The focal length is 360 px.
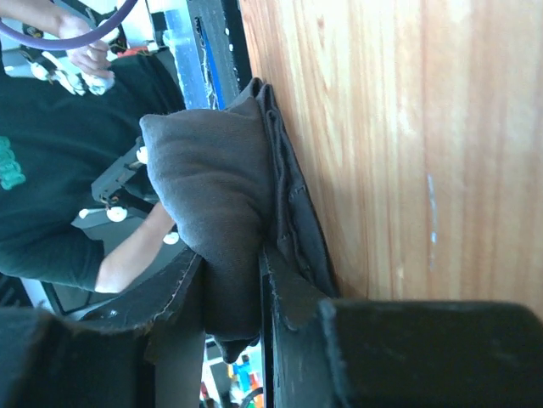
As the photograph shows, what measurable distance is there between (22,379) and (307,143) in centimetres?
9.6

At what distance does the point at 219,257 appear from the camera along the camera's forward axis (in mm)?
119

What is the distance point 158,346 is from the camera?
2.58 inches

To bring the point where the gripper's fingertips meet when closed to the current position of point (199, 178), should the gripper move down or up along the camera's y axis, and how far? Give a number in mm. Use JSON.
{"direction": "up", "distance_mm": 26}

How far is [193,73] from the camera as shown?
36.7 centimetres

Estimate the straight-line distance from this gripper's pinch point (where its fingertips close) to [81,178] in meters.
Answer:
0.687

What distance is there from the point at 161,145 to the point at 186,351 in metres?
0.071

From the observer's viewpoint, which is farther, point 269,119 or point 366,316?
point 269,119

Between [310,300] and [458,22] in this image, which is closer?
[458,22]

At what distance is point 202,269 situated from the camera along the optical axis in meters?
0.120

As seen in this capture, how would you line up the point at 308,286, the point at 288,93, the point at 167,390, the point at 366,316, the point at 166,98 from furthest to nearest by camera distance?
the point at 166,98 → the point at 288,93 → the point at 308,286 → the point at 167,390 → the point at 366,316

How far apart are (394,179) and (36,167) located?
0.765 m

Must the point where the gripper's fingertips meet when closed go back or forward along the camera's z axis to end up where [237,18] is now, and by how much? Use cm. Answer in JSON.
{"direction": "forward", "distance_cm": 3.7}

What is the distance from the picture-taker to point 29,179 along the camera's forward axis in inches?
26.16

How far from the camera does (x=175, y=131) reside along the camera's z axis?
12.9cm

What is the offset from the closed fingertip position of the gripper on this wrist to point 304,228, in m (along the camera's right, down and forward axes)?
(0.026, -0.009, -0.020)

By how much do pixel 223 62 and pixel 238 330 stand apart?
16.2cm

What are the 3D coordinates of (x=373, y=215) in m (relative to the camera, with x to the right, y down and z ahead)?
(0.023, 0.003, 0.085)

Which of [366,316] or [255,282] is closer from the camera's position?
[366,316]

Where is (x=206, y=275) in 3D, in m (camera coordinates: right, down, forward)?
(-0.022, 0.024, 0.120)

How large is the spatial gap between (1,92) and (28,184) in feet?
0.566

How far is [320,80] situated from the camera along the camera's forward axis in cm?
9.4

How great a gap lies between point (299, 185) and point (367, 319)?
94 mm

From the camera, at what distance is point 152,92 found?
2.692 feet

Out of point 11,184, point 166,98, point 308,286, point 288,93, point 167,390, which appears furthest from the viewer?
point 166,98

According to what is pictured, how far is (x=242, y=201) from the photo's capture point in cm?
12.6

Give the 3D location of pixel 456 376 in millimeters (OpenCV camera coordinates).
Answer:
(15, 14, 31)
